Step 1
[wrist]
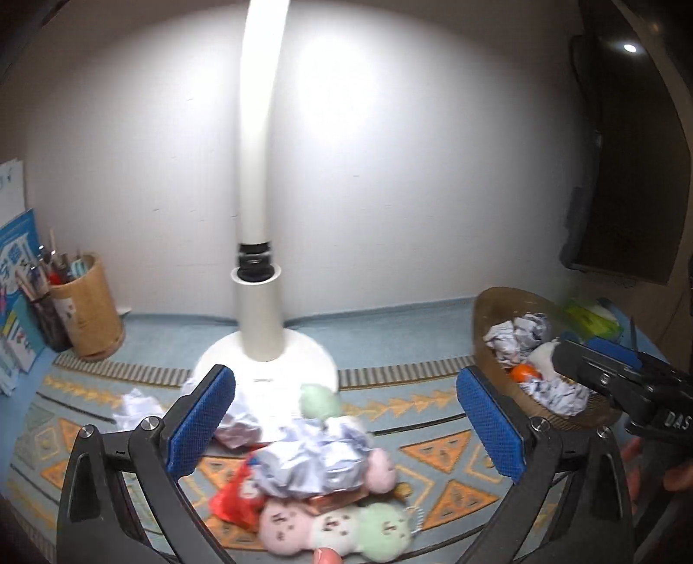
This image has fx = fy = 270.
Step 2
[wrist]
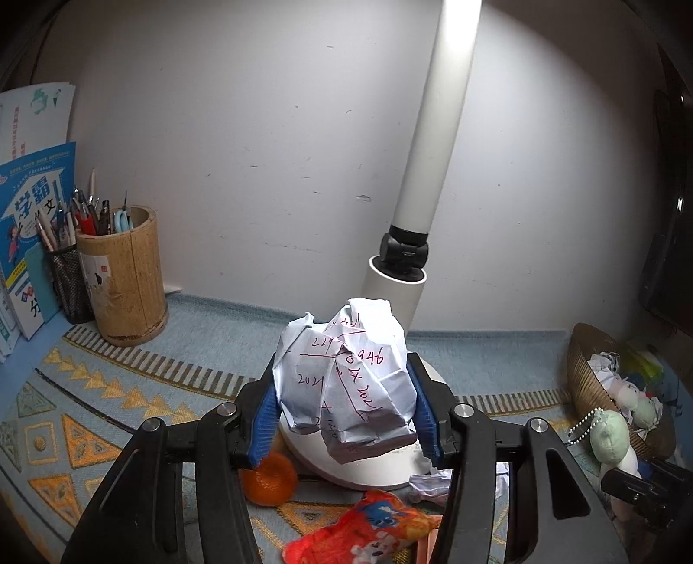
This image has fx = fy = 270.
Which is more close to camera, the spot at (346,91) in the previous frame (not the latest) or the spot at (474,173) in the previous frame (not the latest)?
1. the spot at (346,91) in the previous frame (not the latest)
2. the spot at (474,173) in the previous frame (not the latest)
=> 1. the spot at (346,91) in the previous frame (not the latest)
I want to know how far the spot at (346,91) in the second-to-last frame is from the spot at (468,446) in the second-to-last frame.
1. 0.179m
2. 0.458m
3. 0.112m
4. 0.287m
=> 2. 0.458m
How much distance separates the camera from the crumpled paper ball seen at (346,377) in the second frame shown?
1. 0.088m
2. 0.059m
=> 1. 0.088m
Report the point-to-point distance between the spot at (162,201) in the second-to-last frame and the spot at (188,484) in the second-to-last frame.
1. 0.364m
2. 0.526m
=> 1. 0.364m
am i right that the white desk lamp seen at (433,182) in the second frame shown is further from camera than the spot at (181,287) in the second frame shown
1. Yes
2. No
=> 2. No
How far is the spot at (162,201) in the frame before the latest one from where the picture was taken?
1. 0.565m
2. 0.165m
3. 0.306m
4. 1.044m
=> 3. 0.306m
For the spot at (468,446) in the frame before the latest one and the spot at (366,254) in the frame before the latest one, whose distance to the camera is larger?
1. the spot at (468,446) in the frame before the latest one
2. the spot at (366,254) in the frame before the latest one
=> 2. the spot at (366,254) in the frame before the latest one
